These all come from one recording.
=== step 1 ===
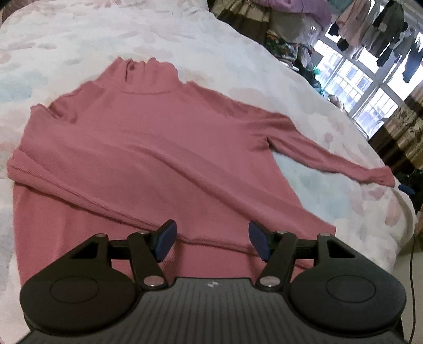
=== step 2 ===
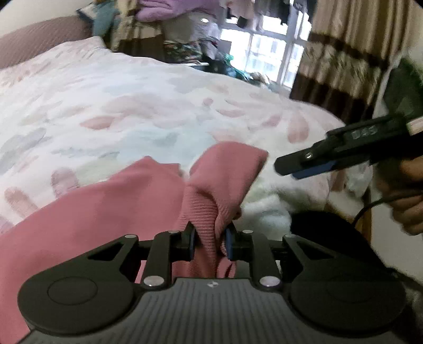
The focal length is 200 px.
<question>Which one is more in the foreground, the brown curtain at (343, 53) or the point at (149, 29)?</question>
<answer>brown curtain at (343, 53)</answer>
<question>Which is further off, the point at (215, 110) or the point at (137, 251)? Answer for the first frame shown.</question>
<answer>point at (215, 110)</answer>
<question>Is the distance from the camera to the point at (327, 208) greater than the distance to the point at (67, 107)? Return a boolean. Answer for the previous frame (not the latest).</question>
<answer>true</answer>
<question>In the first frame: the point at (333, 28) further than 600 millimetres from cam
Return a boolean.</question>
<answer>true</answer>
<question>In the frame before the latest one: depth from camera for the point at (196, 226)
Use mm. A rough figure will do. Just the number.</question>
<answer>183</answer>
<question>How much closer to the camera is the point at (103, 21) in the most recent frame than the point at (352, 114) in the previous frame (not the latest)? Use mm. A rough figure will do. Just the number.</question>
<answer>838</answer>
